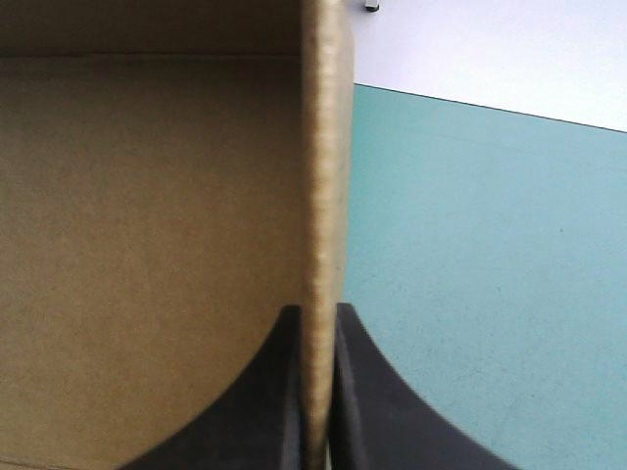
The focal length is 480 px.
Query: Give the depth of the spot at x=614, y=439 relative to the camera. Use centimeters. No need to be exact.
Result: 36 cm
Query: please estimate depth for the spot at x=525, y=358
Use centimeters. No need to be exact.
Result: 40 cm
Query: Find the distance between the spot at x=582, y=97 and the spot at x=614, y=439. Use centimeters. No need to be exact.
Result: 36 cm
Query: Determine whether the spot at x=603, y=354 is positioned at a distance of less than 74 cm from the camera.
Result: yes
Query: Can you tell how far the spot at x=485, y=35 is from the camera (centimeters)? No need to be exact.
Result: 62 cm
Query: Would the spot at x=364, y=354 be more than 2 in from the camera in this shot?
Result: yes
